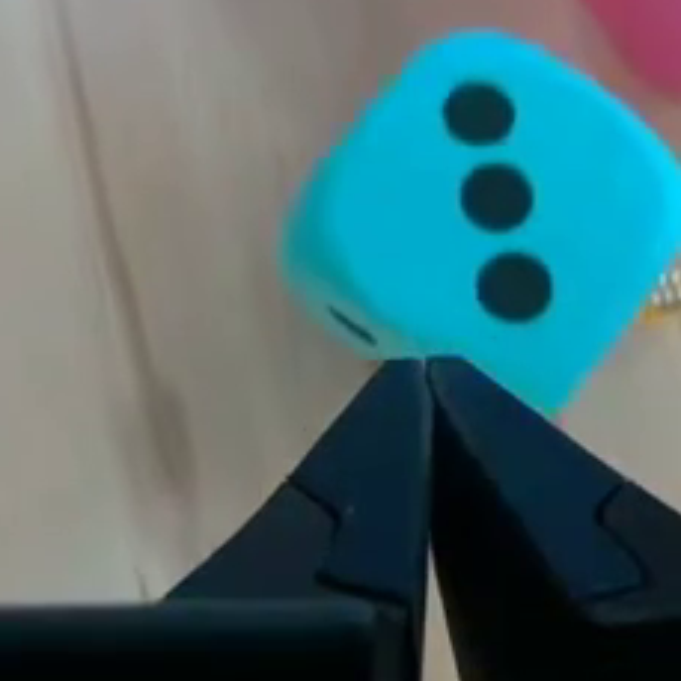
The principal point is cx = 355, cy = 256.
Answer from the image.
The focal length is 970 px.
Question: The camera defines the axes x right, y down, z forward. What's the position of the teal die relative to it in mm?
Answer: (33, -5, 225)

